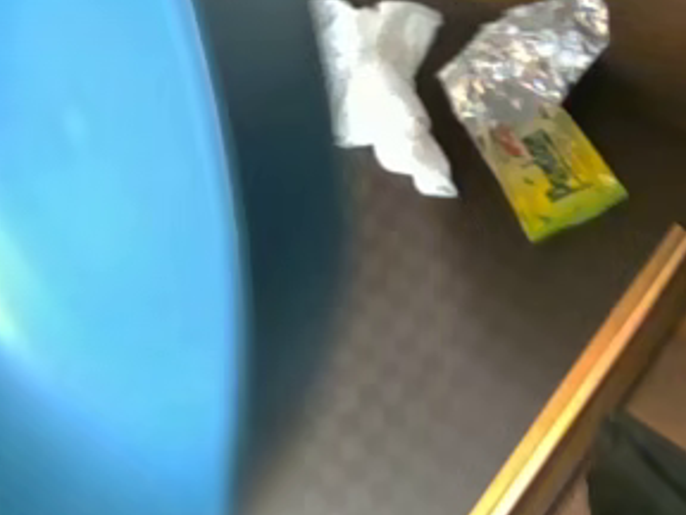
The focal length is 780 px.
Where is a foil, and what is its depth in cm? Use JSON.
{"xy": [508, 79], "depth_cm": 43.6}
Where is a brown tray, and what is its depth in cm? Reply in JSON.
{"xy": [472, 311], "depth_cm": 41.6}
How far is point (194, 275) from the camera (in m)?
0.150
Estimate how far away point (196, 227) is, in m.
0.147
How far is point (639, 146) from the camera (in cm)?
41.5
